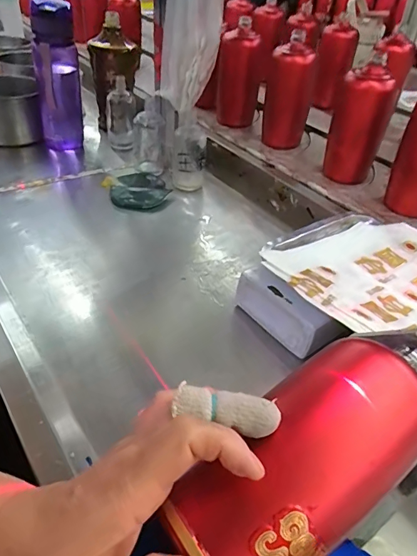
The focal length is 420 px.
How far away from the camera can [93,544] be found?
0.588 ft

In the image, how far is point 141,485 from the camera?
18.7cm

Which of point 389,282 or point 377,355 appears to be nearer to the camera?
point 377,355

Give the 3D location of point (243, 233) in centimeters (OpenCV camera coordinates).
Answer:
(5.1, -6.5, 61.1)

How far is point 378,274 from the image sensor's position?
1.532 feet

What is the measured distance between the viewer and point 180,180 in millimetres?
681

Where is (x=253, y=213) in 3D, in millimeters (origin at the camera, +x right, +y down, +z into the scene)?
(74, -107, 684)

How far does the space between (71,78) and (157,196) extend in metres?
0.256

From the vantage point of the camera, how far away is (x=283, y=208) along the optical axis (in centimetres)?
67.3

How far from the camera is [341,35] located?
907 millimetres

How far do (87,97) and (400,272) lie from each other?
83.0 centimetres

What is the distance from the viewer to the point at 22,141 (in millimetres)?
750

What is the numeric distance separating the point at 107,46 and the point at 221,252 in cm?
47.0

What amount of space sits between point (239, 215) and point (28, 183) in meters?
0.333

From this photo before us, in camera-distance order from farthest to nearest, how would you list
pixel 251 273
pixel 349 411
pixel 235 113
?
pixel 235 113 > pixel 251 273 > pixel 349 411

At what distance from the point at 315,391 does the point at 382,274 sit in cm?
26.5

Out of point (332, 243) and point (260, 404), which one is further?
point (332, 243)

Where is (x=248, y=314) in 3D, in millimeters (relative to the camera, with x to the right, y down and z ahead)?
(46, 41, 470)

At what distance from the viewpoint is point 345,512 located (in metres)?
0.223

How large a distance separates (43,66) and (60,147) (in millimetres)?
132

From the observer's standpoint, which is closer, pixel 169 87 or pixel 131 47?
pixel 169 87

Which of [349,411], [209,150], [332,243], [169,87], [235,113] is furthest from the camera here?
[235,113]

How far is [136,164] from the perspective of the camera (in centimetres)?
72.7
